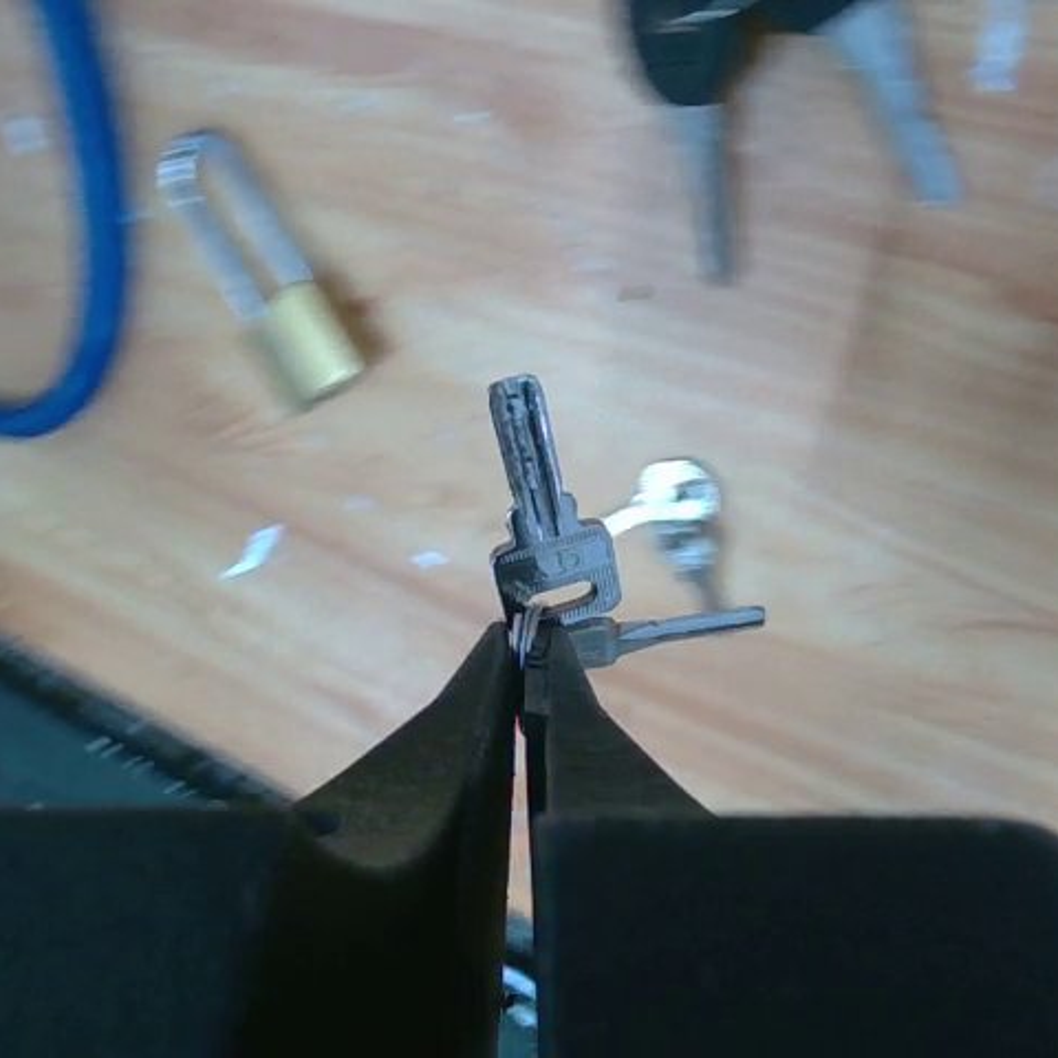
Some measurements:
Input: If you traced a finger across the picture starting from its left side, would it hit the key at x=554, y=556 after the small brass padlock at x=294, y=331?
Output: yes
Input: In a depth visualization where nearer surfaces are drawn brighter, which would appear brighter, the key at x=554, y=556 or the small brass padlock at x=294, y=331?
Output: the key
Input: Cutting the photo along a vertical line between the small brass padlock at x=294, y=331 and the key at x=554, y=556, which half, right or left, would the key at x=554, y=556 end up in?
Output: right
Input: With one ping from a sonar on the camera, would it pick up the echo off the small brass padlock at x=294, y=331 before the one off the key at x=554, y=556?
Output: no
Input: If a loop walks image rows from top to bottom, which of the small brass padlock at x=294, y=331 or the key at x=554, y=556 does it hit first?
Output: the small brass padlock
